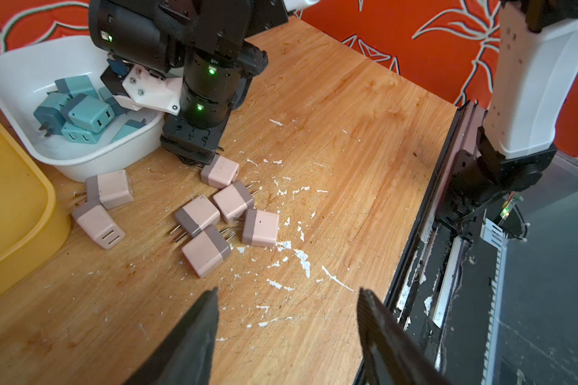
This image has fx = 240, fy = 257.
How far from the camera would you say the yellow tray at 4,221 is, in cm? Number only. 28.5
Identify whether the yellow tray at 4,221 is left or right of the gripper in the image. left
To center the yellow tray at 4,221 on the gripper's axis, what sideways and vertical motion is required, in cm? left: 33.7, down: 9.6
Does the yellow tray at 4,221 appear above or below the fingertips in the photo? above
